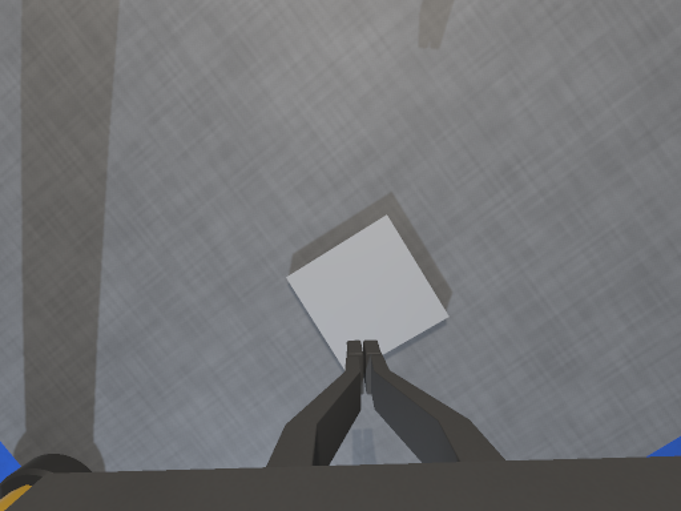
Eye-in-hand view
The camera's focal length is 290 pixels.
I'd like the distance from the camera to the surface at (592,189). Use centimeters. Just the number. 22.5
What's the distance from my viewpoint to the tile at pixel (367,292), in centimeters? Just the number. 23.1
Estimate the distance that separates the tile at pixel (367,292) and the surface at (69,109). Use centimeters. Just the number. 29.2
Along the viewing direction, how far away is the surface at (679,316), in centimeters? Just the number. 22.9
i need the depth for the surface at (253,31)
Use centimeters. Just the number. 22.8
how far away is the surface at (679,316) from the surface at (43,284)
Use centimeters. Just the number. 53.6
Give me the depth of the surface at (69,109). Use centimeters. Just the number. 24.1
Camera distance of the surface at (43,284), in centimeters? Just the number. 25.4
